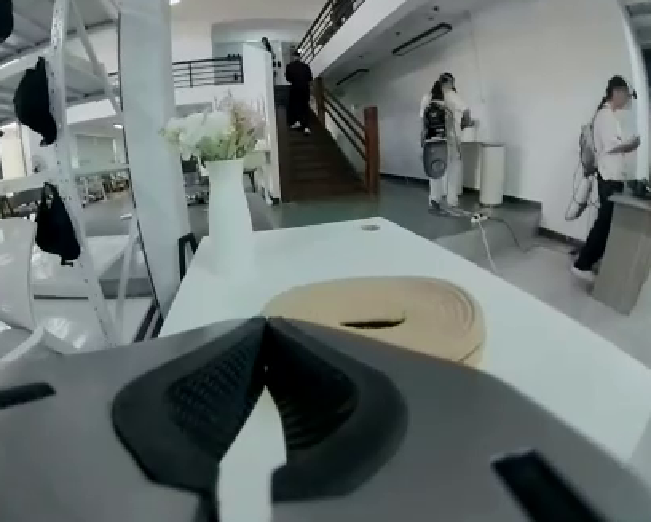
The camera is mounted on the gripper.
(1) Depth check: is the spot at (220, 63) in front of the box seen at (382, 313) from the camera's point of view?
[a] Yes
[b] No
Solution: [b] No
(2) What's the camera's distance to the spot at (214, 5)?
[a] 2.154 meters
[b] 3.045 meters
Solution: [b] 3.045 meters
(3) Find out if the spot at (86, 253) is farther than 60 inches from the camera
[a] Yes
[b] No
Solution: [b] No
